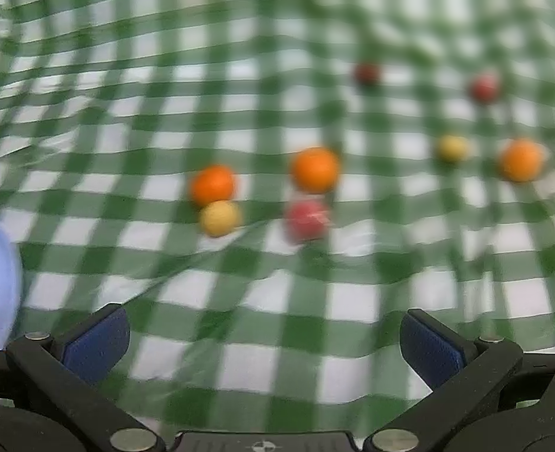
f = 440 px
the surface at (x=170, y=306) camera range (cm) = 29
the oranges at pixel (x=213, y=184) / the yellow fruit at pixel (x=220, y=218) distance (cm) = 3
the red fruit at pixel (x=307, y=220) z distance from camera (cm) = 31
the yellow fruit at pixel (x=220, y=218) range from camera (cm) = 32
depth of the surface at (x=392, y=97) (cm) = 44
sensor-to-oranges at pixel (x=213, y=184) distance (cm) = 33
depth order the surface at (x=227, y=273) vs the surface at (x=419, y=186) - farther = surface at (x=419, y=186)
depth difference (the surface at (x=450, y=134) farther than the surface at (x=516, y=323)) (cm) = 13
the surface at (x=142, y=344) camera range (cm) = 27
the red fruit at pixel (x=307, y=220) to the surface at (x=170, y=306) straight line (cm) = 11
